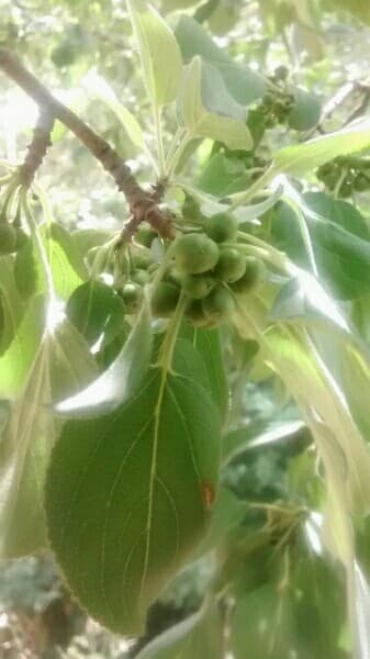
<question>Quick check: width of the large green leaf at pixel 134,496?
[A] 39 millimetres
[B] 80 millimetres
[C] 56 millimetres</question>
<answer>[A] 39 millimetres</answer>
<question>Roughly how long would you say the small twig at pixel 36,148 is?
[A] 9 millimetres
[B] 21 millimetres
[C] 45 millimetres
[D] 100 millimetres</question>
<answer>[B] 21 millimetres</answer>
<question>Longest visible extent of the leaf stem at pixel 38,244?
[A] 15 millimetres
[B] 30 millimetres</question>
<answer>[B] 30 millimetres</answer>
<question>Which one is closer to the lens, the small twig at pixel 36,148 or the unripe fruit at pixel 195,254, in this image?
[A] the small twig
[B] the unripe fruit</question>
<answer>[B] the unripe fruit</answer>
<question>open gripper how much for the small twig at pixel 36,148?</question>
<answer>5 millimetres.</answer>
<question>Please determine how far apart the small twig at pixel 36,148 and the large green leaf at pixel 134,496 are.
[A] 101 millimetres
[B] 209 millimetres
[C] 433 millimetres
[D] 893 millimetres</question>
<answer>[A] 101 millimetres</answer>
